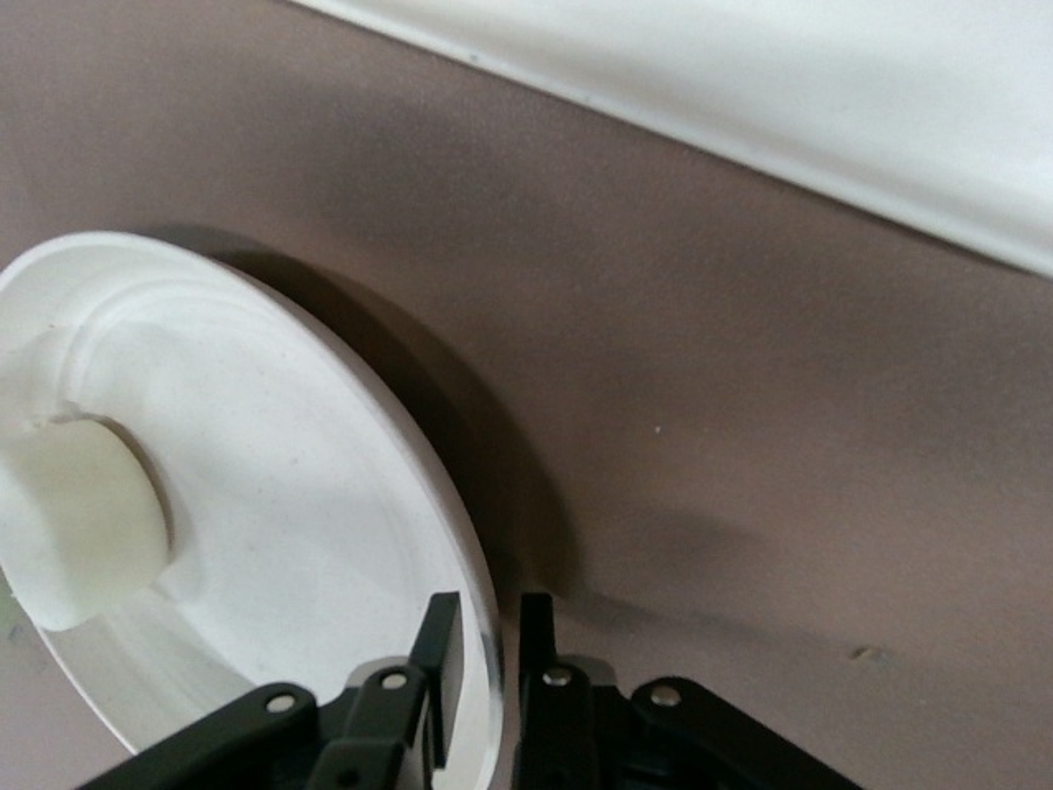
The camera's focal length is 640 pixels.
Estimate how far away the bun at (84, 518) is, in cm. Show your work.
Real span: about 6.3 cm
Endpoints: (84, 420), (84, 621)
Span in the image = 621 - 420 = 201 px
Depth = focal length * real span / span in the image = 640 * 6.3 / 201 = 20.1 cm
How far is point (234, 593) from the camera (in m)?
0.209
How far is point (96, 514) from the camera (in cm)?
19.3
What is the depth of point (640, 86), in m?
0.114
